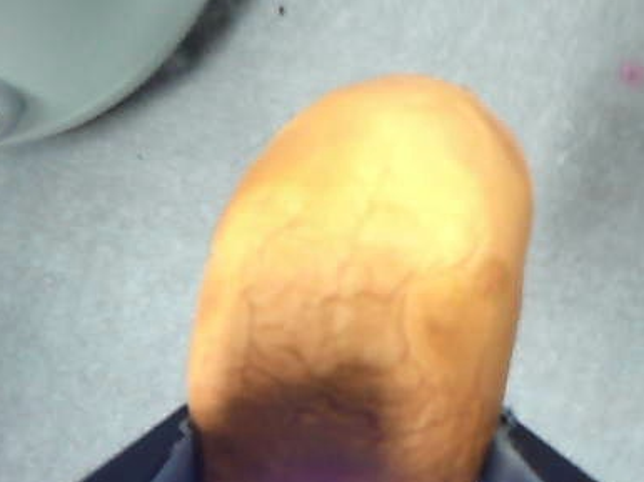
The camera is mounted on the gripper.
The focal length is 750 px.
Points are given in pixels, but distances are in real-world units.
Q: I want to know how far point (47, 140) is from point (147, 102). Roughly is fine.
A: 6 cm
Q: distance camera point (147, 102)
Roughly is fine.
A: 38 cm
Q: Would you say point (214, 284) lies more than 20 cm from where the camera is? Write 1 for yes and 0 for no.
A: 0
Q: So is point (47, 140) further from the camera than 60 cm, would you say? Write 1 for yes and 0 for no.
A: 0
